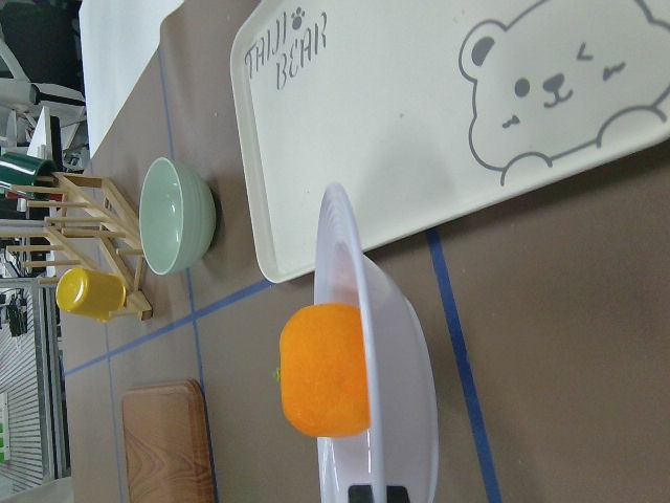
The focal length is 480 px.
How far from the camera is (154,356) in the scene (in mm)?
736

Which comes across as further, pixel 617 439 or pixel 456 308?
pixel 456 308

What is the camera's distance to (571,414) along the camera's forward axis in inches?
10.24

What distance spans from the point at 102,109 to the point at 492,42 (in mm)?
1241

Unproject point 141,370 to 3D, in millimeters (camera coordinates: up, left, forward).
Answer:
(-195, 312, 780)

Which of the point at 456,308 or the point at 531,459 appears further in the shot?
the point at 456,308

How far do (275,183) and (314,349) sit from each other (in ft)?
0.957

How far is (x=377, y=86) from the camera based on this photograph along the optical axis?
36.7 cm

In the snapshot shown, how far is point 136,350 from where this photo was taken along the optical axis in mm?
797

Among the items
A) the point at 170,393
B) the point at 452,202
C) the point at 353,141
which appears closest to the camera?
the point at 452,202

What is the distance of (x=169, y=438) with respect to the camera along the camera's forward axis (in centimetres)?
65.7

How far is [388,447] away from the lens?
5.72 inches

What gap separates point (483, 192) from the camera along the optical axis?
0.297 m

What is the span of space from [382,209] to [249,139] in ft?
0.669

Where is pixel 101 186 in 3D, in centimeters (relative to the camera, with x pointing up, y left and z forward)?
(11.7, 43.1, 88.7)

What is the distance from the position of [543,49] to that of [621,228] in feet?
0.354

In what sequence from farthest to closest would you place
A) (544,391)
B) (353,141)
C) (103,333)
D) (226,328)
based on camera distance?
(103,333) → (226,328) → (353,141) → (544,391)

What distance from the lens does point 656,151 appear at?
9.02 inches

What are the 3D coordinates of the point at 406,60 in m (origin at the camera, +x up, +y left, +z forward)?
(0.135, -0.051, 0.345)

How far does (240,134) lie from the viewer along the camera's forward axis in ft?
1.652

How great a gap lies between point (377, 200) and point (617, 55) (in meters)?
0.178

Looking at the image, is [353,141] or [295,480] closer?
[353,141]

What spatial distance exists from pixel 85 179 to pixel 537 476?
86.6 cm
